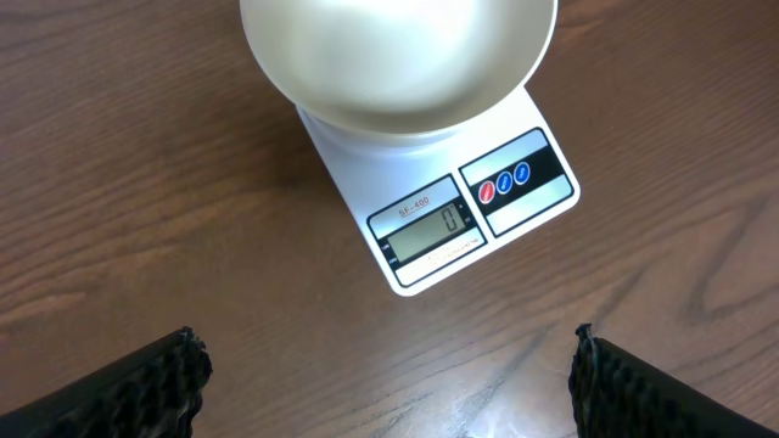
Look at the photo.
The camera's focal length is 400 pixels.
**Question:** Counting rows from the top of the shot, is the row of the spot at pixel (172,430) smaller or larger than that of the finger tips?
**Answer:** The row number is larger for the spot at pixel (172,430).

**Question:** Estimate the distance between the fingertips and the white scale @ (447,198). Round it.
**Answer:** Around 7 inches, I'd say.

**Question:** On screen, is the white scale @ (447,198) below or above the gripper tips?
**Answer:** In the 2D image, the white scale @ (447,198) is above the gripper tips.

